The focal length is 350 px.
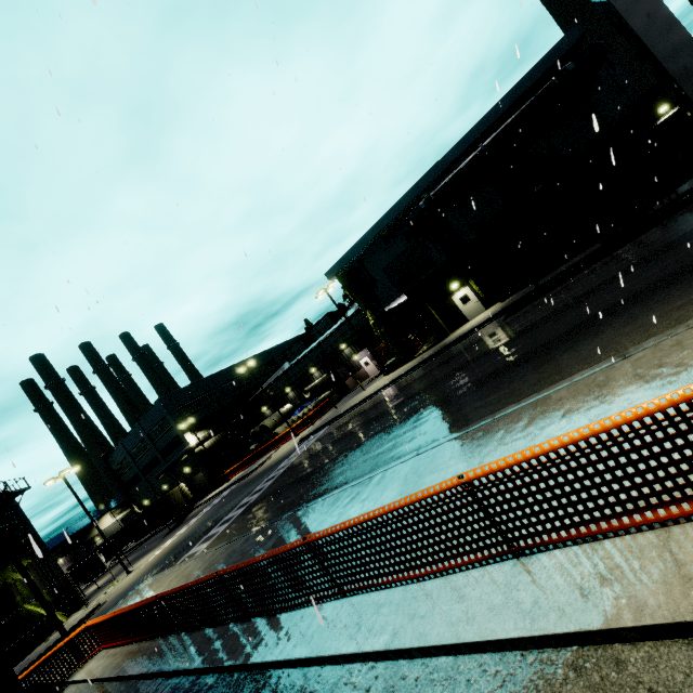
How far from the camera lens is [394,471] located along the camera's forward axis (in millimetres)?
9078

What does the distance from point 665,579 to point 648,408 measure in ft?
4.55

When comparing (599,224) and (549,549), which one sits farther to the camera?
(599,224)

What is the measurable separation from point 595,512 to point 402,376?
22137mm

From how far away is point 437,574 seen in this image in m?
4.64

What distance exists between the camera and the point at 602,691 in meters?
2.61

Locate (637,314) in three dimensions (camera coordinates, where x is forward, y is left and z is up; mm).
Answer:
(8523, -7152, 786)

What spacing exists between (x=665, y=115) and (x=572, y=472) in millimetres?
40910

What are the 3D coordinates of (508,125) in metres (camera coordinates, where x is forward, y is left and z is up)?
(21.39, -9.99, 13.67)

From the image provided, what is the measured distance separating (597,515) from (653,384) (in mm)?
2644

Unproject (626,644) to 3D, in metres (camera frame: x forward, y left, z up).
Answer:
(2.77, -2.24, -2.38)

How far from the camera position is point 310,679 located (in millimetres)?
4695

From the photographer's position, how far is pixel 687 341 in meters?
5.63

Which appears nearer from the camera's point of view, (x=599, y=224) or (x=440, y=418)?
(x=440, y=418)

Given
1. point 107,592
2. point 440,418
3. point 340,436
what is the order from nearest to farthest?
point 440,418 < point 340,436 < point 107,592

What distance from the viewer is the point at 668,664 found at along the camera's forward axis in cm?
251

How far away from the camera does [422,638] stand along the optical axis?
3.90 metres

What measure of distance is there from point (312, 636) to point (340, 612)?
1.74 ft

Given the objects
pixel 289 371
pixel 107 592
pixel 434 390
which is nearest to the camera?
pixel 434 390

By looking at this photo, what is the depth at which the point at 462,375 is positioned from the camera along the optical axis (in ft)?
48.0

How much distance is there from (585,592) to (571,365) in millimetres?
6435

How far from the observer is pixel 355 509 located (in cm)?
853

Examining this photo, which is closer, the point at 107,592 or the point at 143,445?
the point at 107,592
